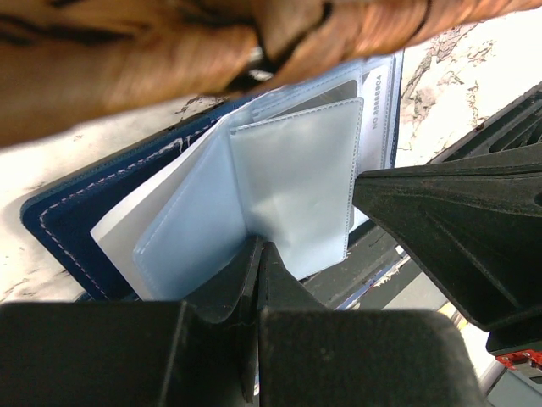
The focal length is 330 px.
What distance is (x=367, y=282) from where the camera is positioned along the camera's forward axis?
0.875 feet

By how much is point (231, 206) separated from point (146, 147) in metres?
0.041

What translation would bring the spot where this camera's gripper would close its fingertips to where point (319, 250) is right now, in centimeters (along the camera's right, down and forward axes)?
(2.9, 0.3, 1.6)

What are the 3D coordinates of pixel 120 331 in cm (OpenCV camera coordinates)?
(-1.5, 1.2, 3.2)

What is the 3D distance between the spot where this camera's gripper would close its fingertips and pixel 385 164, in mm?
81

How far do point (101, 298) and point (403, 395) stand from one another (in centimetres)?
10.8

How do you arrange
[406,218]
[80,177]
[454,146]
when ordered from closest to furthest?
[80,177]
[406,218]
[454,146]

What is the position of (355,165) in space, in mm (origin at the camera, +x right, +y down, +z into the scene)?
(37, -19, 148)

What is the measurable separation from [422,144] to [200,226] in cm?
16.3

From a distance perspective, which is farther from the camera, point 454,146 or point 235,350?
point 454,146

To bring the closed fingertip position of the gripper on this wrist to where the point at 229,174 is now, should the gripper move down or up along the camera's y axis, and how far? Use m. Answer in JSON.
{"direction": "up", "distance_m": 0.031}

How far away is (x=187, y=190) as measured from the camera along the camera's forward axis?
0.333 feet

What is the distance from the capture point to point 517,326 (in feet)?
0.387

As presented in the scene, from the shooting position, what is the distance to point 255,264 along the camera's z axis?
111 millimetres

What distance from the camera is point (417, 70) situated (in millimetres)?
170

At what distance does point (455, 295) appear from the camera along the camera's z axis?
136 mm

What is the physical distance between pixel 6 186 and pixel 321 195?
108 millimetres

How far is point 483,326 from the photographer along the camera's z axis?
0.129m

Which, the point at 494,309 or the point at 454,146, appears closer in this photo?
the point at 494,309

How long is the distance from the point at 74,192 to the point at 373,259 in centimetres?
21.8

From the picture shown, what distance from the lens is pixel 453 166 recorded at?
0.127m

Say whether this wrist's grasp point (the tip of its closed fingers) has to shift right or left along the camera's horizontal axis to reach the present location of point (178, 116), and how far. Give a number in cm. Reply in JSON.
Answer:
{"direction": "left", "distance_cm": 2.3}

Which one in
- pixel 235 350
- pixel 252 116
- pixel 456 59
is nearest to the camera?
pixel 235 350

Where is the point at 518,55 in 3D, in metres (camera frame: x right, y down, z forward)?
(0.179, -0.111, 0.239)

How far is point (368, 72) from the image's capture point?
0.443 ft

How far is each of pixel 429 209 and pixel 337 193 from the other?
0.125 feet

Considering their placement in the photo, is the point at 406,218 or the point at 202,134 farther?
the point at 406,218
